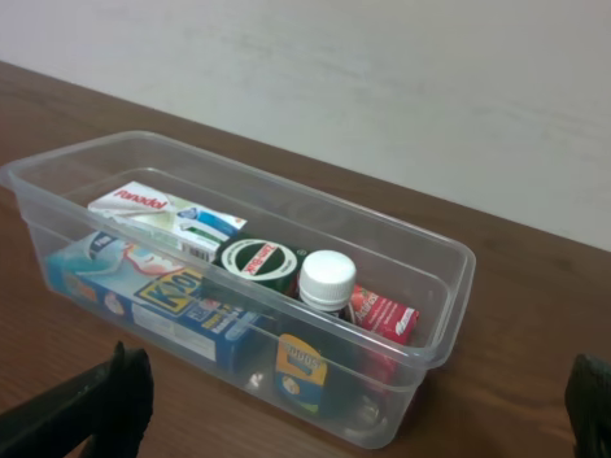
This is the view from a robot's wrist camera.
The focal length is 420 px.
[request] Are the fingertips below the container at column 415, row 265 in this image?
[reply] Yes.
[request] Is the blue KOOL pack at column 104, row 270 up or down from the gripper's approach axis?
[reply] To aim directly at the blue KOOL pack at column 104, row 270, the end effector must shift, in its own frame, down.
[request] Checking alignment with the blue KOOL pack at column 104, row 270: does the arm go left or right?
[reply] Horizontally, the blue KOOL pack at column 104, row 270 is offset from the gripper to the left.
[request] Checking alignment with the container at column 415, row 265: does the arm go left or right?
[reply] Horizontally, the container at column 415, row 265 is offset from the gripper to the right.
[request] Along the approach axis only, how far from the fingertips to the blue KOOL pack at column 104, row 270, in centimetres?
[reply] Only counting the approach direction, the blue KOOL pack at column 104, row 270 is forward of the fingertip plane by 18 centimetres.
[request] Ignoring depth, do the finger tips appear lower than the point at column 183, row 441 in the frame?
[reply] No.
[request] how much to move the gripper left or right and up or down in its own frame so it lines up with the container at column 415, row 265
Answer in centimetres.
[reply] To center the container at column 415, row 265 on the tool axis, the gripper moves 4 centimetres right and 9 centimetres down.
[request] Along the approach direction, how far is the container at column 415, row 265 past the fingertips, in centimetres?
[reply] The approach-axis offset between the TCP and the container at column 415, row 265 is 22 centimetres.
